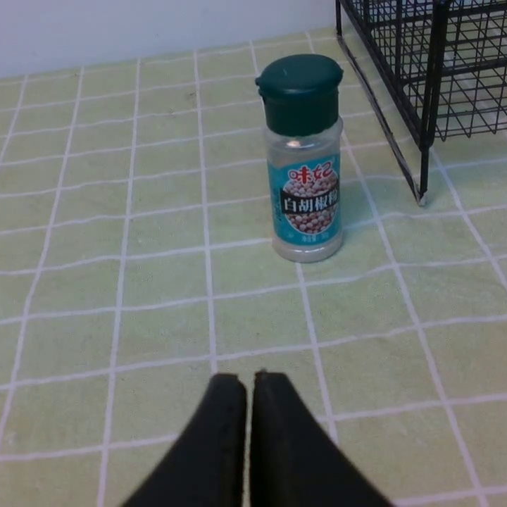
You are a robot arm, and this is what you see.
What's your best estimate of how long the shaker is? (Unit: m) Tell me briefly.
Roughly 0.106 metres.

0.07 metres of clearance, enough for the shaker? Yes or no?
Yes.

